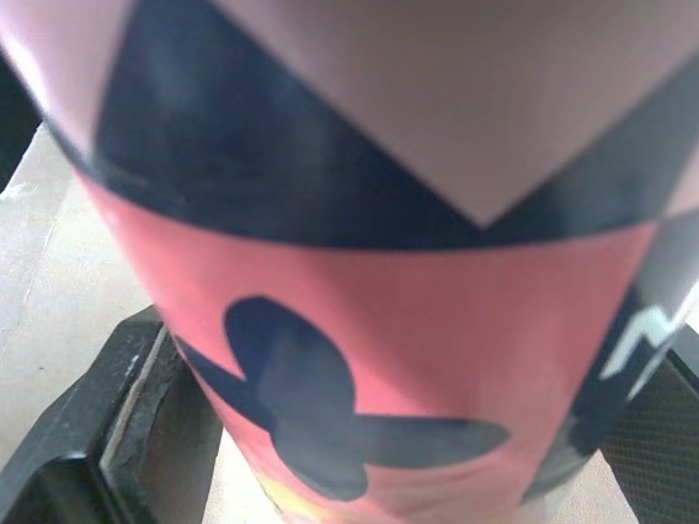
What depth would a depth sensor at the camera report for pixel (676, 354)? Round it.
6 cm.
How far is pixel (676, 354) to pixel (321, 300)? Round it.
5 cm.
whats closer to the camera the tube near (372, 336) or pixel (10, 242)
The tube near (372, 336).
